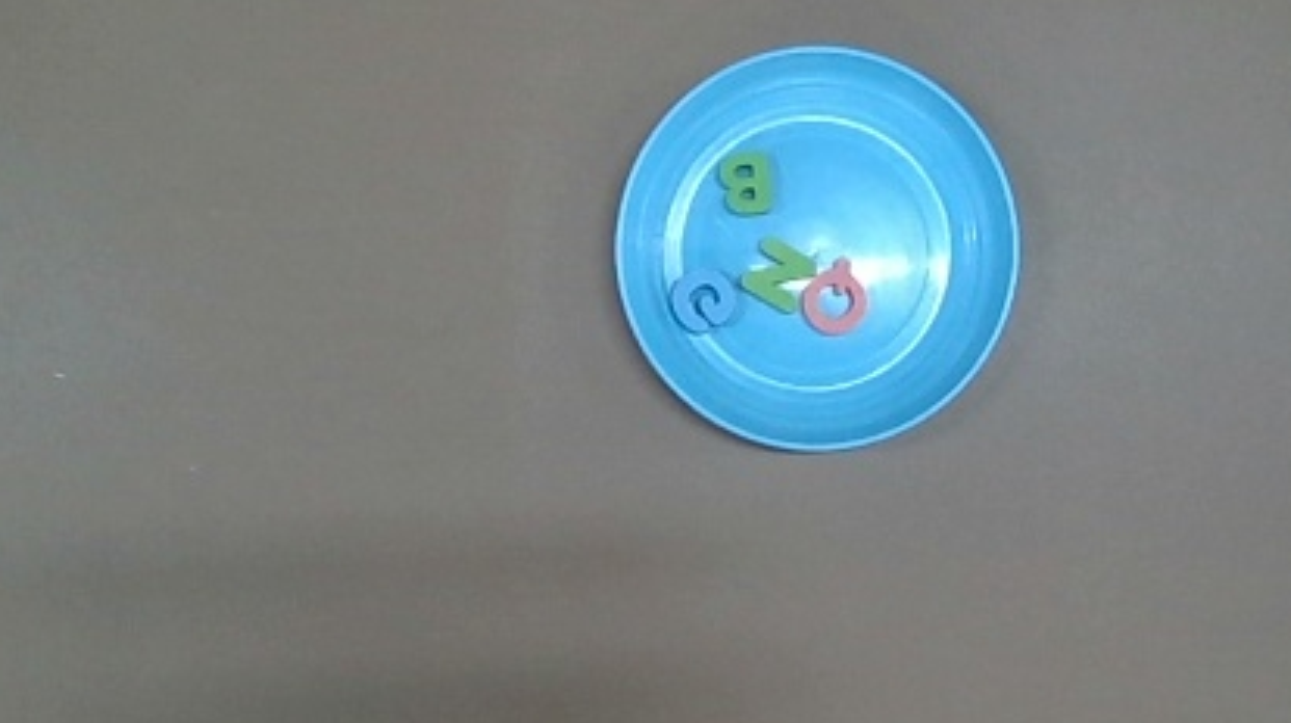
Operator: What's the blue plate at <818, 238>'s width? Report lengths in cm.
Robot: 19.8 cm
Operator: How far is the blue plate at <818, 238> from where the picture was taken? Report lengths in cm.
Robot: 61.1 cm
